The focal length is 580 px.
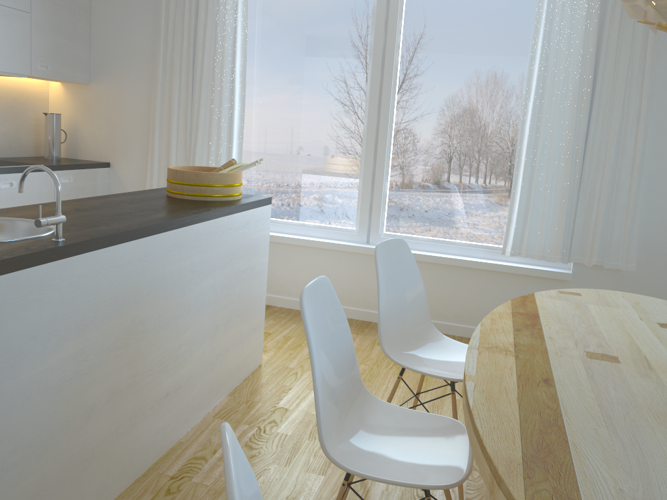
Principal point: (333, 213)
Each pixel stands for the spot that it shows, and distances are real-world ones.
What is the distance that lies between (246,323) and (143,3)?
2.72m

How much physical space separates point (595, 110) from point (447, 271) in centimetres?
137

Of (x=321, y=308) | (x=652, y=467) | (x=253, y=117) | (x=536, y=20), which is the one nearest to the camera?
(x=652, y=467)

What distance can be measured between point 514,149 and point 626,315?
6.06 ft

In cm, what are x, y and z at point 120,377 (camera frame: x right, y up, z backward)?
(-73, -56, -197)

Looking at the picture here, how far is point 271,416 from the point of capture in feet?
8.74

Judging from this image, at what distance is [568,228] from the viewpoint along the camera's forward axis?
3573 millimetres

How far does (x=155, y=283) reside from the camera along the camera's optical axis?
2110 mm

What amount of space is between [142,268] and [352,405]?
0.87 m

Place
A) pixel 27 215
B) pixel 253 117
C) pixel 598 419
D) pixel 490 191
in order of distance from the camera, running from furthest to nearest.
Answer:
pixel 253 117
pixel 490 191
pixel 27 215
pixel 598 419

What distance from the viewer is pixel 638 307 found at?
228 cm

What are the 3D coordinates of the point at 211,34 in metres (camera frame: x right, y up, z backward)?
(-0.88, 1.28, -4.14)

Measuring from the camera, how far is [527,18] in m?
3.70

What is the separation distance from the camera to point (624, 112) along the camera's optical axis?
347 cm

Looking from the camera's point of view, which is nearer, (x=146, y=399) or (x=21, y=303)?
(x=21, y=303)

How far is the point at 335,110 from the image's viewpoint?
13.5 feet

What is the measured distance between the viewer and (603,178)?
3.53 m

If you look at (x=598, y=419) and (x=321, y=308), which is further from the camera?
(x=321, y=308)

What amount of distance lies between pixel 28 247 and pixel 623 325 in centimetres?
193

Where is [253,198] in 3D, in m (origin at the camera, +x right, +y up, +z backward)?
(-0.41, 0.08, -2.98)

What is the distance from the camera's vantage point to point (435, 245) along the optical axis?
400 centimetres

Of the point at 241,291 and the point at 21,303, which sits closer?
the point at 21,303

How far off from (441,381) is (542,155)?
1523 millimetres
